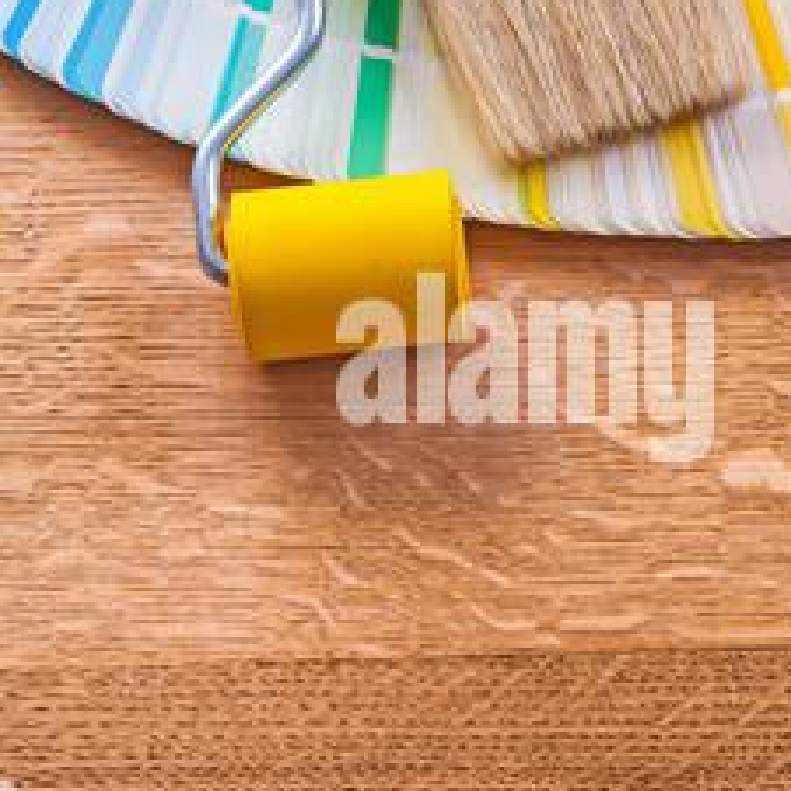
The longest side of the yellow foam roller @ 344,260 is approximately 0.050 meters.
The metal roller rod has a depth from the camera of 0.634 meters.
